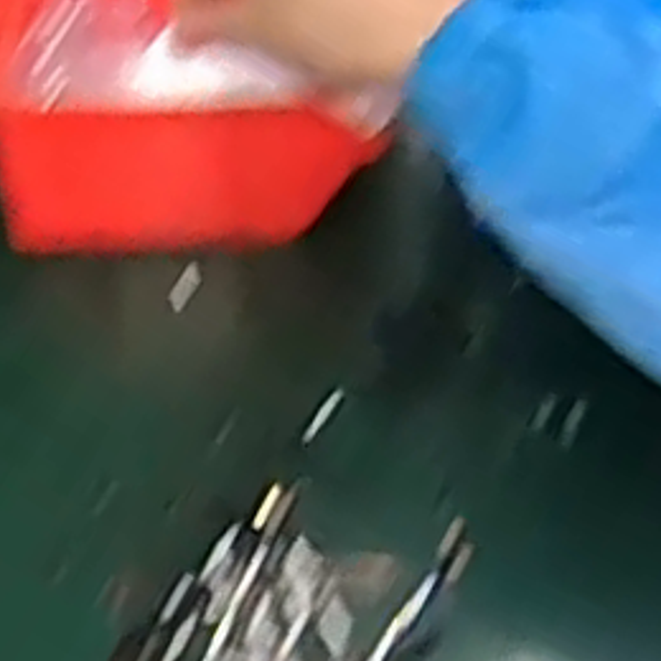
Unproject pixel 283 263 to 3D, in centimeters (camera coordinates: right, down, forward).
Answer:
(-1.5, -2.2, 51.0)

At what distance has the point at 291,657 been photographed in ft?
1.331

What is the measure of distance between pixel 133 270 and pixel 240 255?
3.7cm

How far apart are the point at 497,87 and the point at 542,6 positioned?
23 millimetres

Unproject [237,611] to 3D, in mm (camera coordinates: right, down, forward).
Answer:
(-25, 74, 419)

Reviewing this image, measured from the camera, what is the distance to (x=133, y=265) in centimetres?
51.9

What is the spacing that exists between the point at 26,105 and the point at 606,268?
0.205 metres

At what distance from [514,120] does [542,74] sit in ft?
0.044

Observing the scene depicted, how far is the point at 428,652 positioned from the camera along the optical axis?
1.329 ft

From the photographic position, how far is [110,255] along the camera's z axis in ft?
1.702

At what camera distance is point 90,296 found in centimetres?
51.7

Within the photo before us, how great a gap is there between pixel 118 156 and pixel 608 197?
175 millimetres

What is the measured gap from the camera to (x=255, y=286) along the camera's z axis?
1.673 ft

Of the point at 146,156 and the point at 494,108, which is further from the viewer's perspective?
the point at 146,156

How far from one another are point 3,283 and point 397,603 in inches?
7.32

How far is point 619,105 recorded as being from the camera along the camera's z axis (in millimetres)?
375

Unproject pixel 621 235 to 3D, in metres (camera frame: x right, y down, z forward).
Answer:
(0.072, -0.024, 0.383)

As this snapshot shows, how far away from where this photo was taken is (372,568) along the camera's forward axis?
0.422m

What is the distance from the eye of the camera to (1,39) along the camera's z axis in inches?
20.41
